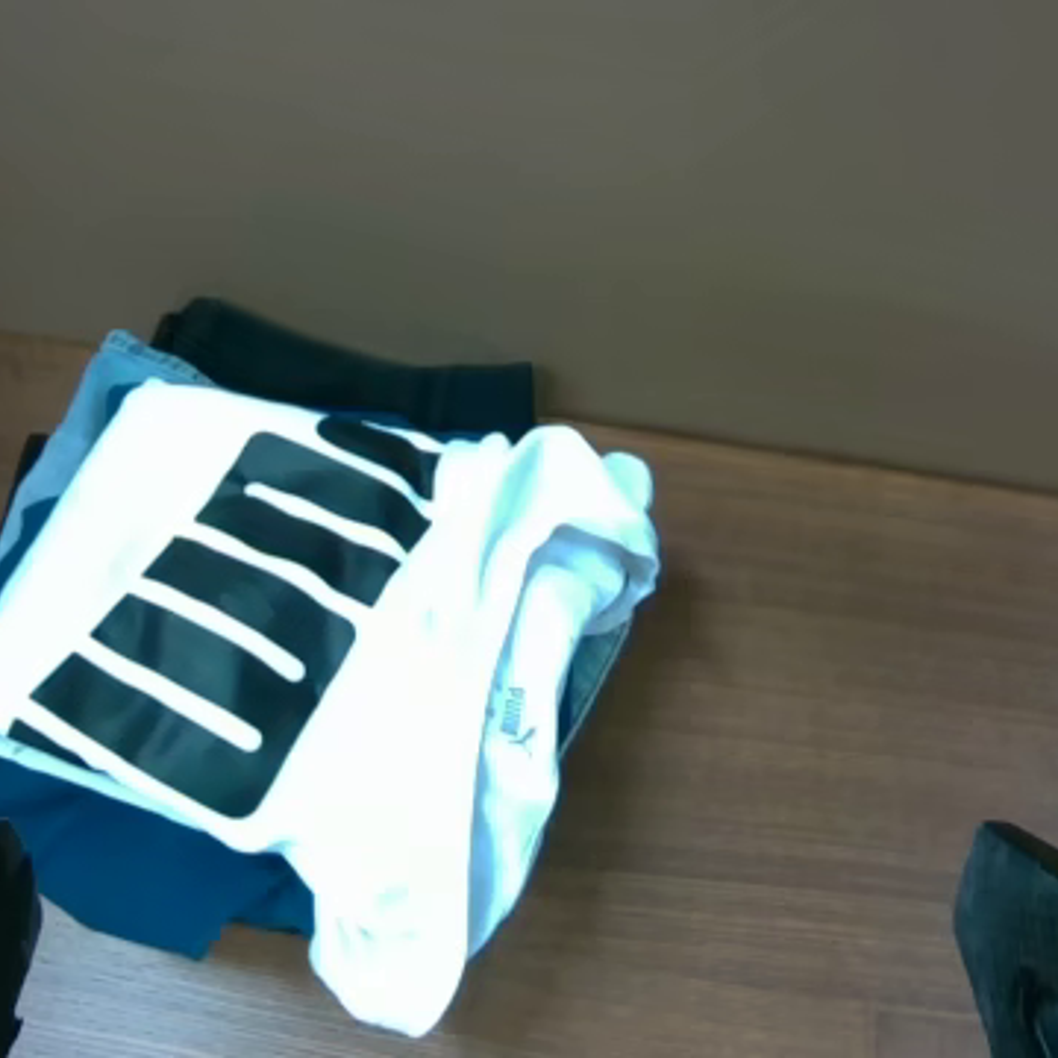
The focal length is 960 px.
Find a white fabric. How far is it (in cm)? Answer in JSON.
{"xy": [401, 812], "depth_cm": 31.1}
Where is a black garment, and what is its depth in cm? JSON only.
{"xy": [263, 362], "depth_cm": 51.1}
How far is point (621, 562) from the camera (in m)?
0.39
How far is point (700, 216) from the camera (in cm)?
41.3
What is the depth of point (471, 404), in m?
0.51
